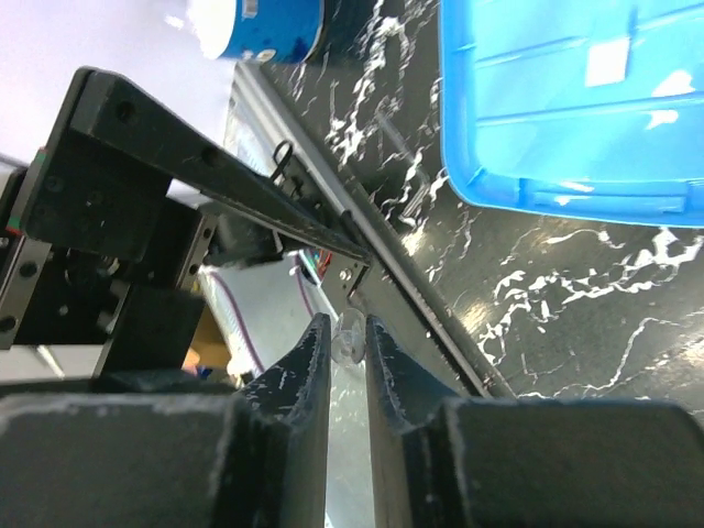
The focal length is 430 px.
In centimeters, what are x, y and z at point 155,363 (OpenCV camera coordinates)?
(-9.7, 4.6, 20.6)

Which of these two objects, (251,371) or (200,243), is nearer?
(200,243)

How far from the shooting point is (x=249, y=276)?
2.586 feet

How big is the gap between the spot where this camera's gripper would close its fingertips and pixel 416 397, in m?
0.073

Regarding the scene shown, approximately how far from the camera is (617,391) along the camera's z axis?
290 millimetres

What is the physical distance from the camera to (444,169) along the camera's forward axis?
1.227 feet

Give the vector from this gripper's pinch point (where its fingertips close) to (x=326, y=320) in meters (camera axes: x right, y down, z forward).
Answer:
(-0.008, -0.003, -0.015)

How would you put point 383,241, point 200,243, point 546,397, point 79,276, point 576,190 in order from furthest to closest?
point 383,241 > point 546,397 > point 576,190 > point 200,243 > point 79,276

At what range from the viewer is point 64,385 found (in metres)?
0.152

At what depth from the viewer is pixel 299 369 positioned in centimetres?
9.4

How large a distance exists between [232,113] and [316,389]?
709 mm

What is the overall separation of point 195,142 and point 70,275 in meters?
0.077

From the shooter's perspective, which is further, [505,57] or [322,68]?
[322,68]

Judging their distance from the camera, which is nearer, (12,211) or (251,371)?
(12,211)

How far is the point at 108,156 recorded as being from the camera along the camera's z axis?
0.150 meters

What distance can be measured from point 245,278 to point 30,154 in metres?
0.370

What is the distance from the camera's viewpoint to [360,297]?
51.1 cm

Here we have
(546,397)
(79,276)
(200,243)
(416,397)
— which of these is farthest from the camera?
(546,397)

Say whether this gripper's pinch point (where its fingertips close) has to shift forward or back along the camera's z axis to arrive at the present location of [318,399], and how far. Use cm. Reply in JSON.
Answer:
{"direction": "back", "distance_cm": 6.7}

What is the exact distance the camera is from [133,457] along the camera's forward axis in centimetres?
3.2

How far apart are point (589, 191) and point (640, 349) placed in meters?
0.106

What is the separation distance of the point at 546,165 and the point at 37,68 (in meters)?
0.603

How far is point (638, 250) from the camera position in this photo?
0.262m

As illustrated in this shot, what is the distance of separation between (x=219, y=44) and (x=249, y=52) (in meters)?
0.031

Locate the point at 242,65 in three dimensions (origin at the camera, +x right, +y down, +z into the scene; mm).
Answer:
(-171, -305, 643)

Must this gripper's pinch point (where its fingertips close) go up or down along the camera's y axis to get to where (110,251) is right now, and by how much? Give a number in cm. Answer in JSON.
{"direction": "up", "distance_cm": 2.6}

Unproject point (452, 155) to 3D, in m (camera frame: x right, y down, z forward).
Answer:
(0.077, -0.090, 0.344)
